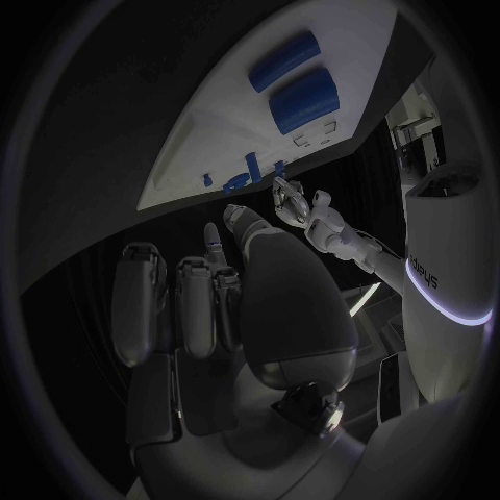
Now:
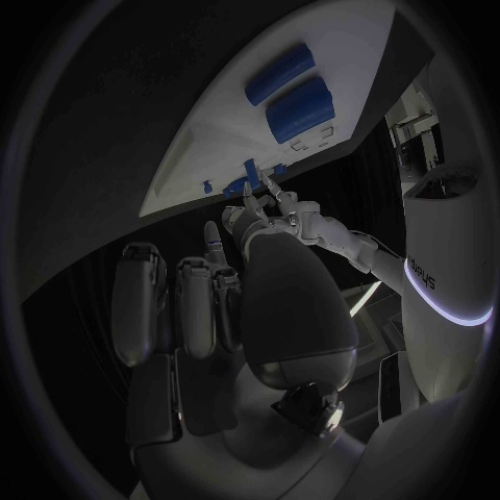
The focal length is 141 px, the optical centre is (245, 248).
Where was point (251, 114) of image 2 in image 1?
[254, 103]
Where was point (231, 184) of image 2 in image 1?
[232, 180]
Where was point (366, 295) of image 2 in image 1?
[365, 296]
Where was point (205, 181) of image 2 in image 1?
[205, 174]
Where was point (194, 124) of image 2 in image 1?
[195, 111]
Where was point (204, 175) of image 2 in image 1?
[204, 167]
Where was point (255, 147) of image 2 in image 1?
[257, 140]
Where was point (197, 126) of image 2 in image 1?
[198, 113]
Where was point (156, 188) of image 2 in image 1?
[155, 179]
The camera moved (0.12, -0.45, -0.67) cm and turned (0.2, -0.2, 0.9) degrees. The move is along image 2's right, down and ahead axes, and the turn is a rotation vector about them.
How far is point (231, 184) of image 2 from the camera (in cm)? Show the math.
Match in image 1: (232, 180)
Lens distortion: too large to triangulate
Depth by eye ≈ 34.8 cm
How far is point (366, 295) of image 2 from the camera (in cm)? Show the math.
Match in image 1: (365, 296)
Lens distortion: too large to triangulate
Depth by eye ≈ 140.7 cm
